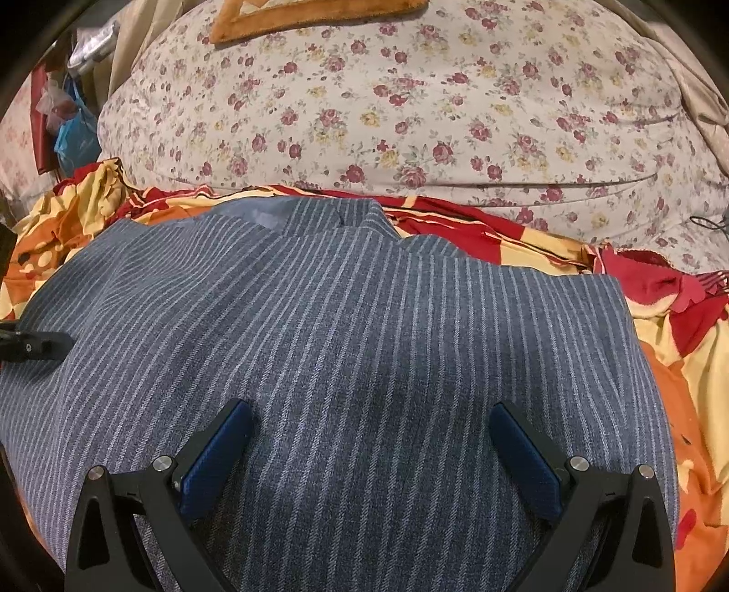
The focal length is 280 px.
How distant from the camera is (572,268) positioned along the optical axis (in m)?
0.240

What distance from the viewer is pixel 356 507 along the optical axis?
80 millimetres

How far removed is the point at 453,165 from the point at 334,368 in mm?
297

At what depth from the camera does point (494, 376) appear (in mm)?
117

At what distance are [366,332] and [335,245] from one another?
73 mm

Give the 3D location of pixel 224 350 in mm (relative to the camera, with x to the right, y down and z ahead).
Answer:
(-66, 13, 118)

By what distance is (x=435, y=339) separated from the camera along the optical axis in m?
0.133

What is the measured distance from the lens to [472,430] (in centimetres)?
10.2

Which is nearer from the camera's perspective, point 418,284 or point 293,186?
point 418,284

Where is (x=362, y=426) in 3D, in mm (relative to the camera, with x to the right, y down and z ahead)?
(-2, 40, 102)

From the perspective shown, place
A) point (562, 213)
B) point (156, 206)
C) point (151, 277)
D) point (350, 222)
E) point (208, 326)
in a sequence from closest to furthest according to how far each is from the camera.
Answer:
point (208, 326) < point (151, 277) < point (350, 222) < point (562, 213) < point (156, 206)

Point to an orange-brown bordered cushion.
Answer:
(318, 17)

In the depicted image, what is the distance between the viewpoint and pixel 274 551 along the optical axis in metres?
0.067

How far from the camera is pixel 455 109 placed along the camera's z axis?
272 mm

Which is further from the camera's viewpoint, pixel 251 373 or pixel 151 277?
pixel 151 277

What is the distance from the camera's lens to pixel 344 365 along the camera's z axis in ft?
0.392

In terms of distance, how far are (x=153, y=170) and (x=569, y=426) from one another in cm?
68.9

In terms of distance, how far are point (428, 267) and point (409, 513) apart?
13.7 cm
